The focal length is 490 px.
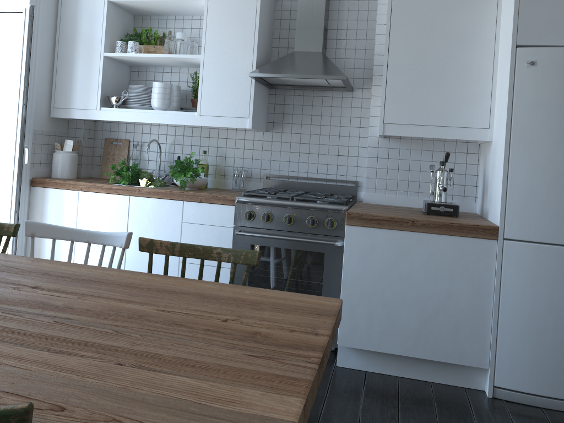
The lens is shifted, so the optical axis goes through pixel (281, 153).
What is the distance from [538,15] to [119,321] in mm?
2403

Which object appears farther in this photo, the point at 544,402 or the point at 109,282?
the point at 544,402

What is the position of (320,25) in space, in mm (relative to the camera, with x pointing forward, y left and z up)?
(3377, -270, 896)

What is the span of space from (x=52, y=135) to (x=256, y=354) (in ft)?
10.4

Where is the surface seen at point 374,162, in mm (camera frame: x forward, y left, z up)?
(3326, -636, -58)

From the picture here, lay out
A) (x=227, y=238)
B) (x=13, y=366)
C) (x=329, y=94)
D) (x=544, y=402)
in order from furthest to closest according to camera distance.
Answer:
(x=329, y=94) → (x=227, y=238) → (x=544, y=402) → (x=13, y=366)

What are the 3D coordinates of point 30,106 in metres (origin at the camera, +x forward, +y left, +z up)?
(3.42, 1.77, 0.34)

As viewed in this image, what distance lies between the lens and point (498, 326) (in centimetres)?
248

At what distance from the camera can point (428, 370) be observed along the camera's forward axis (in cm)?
262

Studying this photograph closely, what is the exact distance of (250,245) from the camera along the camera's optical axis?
298cm

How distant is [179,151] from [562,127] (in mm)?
2610

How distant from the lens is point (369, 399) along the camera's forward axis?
2375 mm

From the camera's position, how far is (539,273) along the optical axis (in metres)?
2.43

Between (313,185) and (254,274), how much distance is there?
859 mm

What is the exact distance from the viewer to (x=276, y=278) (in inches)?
116

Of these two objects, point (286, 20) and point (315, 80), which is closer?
point (315, 80)

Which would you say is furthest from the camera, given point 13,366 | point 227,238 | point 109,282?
point 227,238

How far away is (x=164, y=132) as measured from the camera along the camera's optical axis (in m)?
3.84

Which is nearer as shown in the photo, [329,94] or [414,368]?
[414,368]

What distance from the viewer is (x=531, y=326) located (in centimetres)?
243

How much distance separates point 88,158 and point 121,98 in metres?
0.70

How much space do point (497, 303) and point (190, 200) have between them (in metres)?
1.92

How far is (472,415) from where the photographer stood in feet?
7.54
